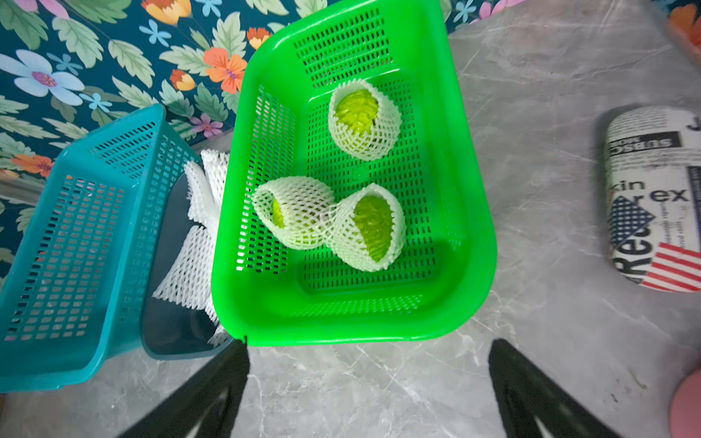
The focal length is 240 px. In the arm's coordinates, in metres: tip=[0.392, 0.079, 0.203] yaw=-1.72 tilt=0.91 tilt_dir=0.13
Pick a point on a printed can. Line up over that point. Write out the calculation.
Printed can: at (652, 197)
Spot straight below the gripper: (409, 340)
Error right in the image ≈ 0.203 m
Error up in the image ≈ 0.103 m
Image right, in the arm's axes = (cos(yaw), sin(yaw)) = (cos(-1.72), sin(-1.72)) = (-0.149, -0.989)
Image up, in the arm's axes = (-sin(yaw), cos(yaw)) = (0.989, -0.149)
Move = error right * image right + error up * image up = 0.203 * (-0.149, -0.989) + 0.103 * (0.989, -0.149) = (0.072, -0.216) m
New position = tip + move = (0.392, 0.079) + (0.072, -0.216) = (0.464, -0.137) m
Length of the move = sqrt(0.072^2 + (-0.216)^2) = 0.228 m
Already lined up (within 0.02 m)? 0.228 >= 0.02, so no
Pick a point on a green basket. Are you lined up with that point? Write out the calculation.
Green basket: at (341, 333)
Spot straight below the gripper: (409, 340)
Error right in the image ≈ -0.054 m
Error up in the image ≈ 0.004 m
Image right, in the arm's axes = (cos(yaw), sin(yaw)) = (cos(-1.72), sin(-1.72)) = (-0.149, -0.989)
Image up, in the arm's axes = (-sin(yaw), cos(yaw)) = (0.989, -0.149)
Move = error right * image right + error up * image up = -0.054 * (-0.149, -0.989) + 0.004 * (0.989, -0.149) = (0.012, 0.053) m
New position = tip + move = (0.392, 0.079) + (0.012, 0.053) = (0.404, 0.132) m
Length of the move = sqrt(0.012^2 + 0.053^2) = 0.054 m
Lined up (within 0.02 m)? 0.054 >= 0.02, so no
